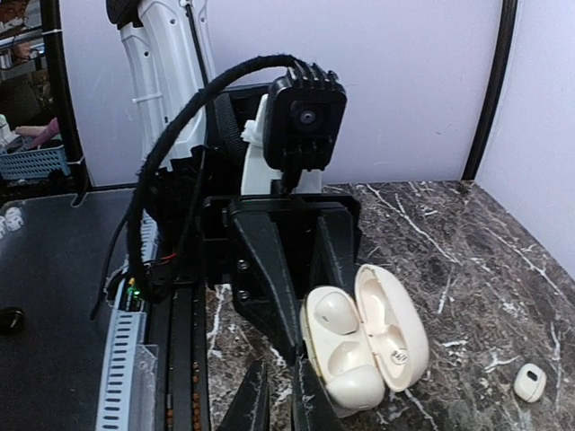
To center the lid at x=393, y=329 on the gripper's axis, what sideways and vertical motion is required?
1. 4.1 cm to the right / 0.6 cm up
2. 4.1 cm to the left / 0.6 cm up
1

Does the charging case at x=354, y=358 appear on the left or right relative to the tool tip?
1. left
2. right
2

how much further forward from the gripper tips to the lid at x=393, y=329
1.2 cm.

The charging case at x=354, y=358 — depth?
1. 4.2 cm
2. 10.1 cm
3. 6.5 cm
2

